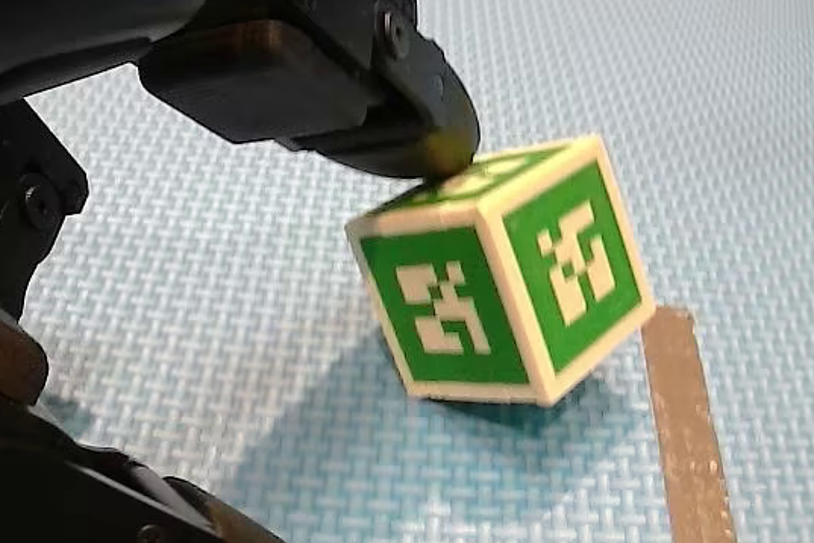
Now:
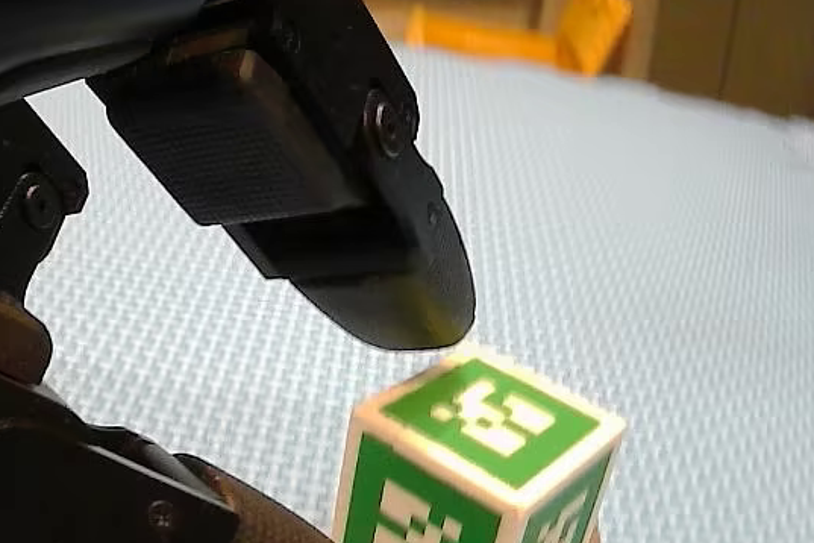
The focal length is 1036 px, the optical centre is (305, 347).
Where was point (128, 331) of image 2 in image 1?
[200, 205]
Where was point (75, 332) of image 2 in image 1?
[146, 213]
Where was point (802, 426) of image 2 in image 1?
out of view
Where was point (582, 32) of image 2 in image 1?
out of view
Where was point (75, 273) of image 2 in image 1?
[136, 147]
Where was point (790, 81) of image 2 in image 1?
out of view
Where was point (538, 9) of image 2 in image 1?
out of view
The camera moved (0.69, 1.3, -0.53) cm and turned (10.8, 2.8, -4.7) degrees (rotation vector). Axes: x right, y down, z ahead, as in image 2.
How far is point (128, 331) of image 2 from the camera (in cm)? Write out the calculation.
In image 1: (200, 205)
Lens distortion: small
Without the rotation = (200, 205) rotated by (-10.8, -2.8, 4.7) degrees = (154, 391)
Parallax in y = 391 - 331 = 60 px
Pixels from centre = 391 - 347 = 44 px
Depth = (focal length * move down - pixels from centre * move ahead) / parallax = (1036 * 1.3 - 44 * (-0.53)) / 60 = (1346.8 - (-23.32)) / 60 = 1370.12 / 60 = 22.8 cm
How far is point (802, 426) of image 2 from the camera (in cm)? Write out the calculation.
In image 1: out of view, so can't triangulate
Estimated depth ≈ 22.8 cm
